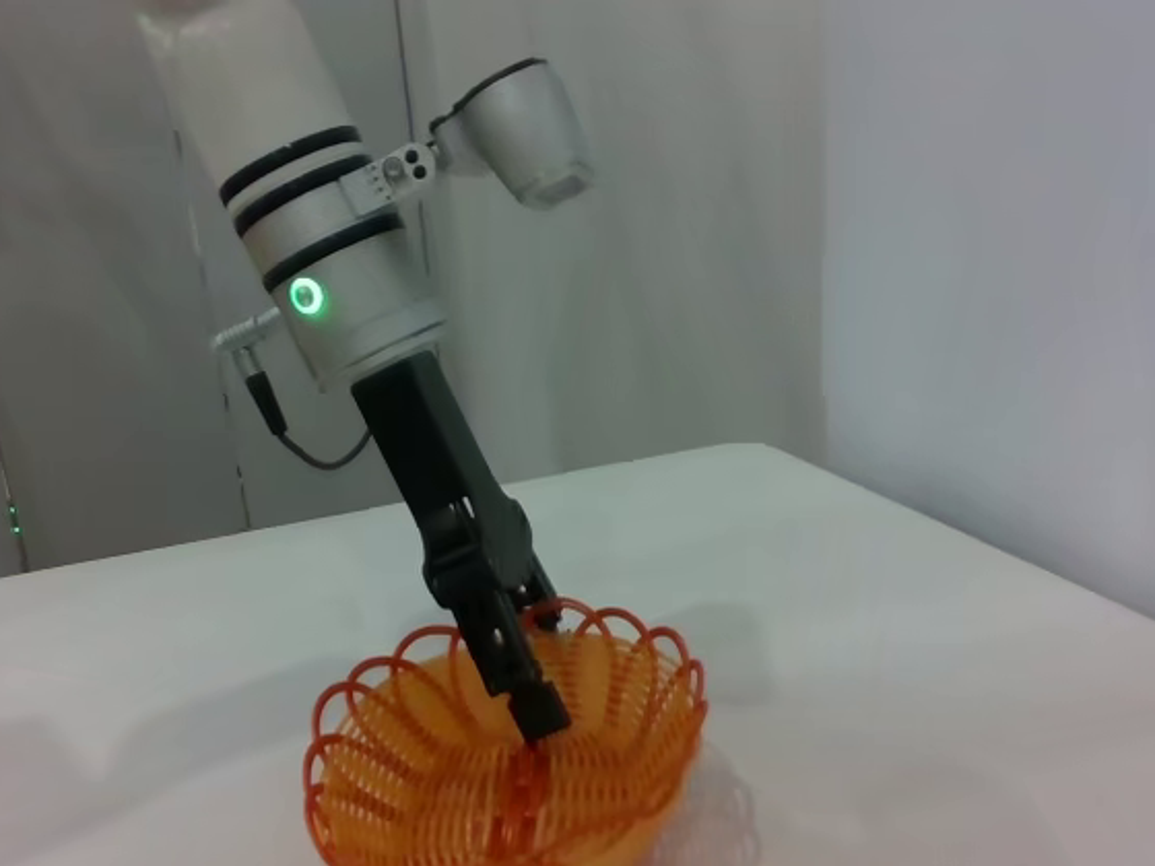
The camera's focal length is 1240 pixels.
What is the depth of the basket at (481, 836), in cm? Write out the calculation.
Physical size ≈ 13.9 cm
Opposite edges: (308, 818), (700, 737)
Apparent size = √((700 − 308)² + (818 − 737)²) = 400 px
Distance from the camera = focal length × physical size ÷ apparent size = 1240 × 13.9 ÷ 400 = 43.1 cm
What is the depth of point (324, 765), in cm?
46.1
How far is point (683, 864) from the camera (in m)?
0.446
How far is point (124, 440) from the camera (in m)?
2.085
